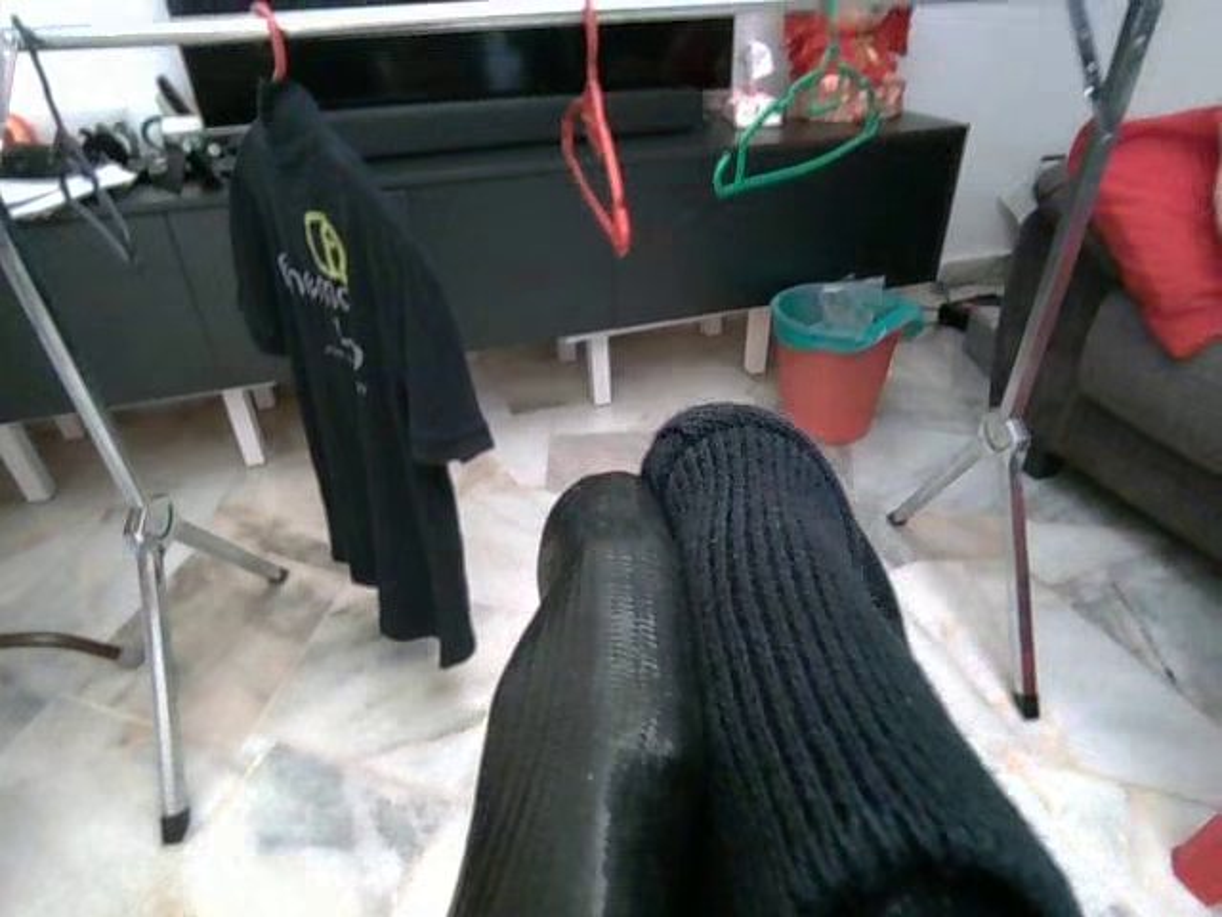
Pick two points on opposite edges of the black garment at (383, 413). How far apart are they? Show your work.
True size: about 62.9 cm
Endpoints: (262, 86), (472, 650)
Apparent size = sqrt((472 - 262)^2 + (650 - 86)^2) = 602 px
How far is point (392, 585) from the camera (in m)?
0.888
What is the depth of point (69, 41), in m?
0.694
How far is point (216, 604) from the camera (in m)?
1.240
